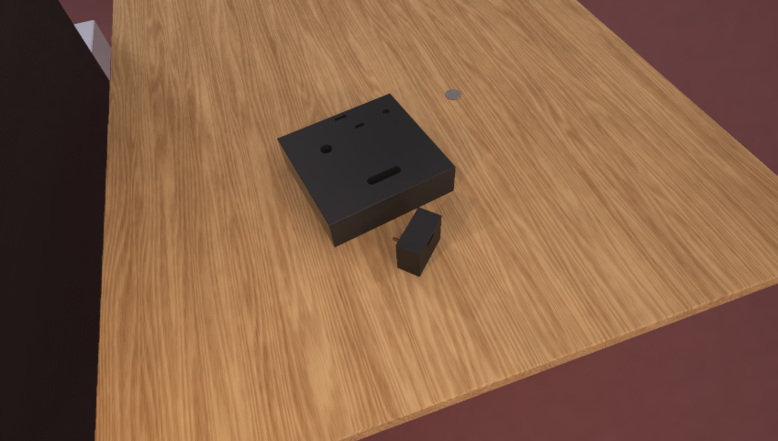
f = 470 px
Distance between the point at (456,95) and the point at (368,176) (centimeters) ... 25.3 centimeters
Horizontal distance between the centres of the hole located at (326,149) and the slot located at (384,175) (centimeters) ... 9.4 centimeters
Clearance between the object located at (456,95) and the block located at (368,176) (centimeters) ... 9.8 centimeters
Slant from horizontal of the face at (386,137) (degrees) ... 0 deg
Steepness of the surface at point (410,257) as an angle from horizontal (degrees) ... 90 deg
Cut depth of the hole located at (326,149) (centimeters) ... 1.1 centimeters
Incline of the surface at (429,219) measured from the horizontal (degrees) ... 0 deg
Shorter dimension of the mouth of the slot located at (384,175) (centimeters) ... 1.3 centimeters
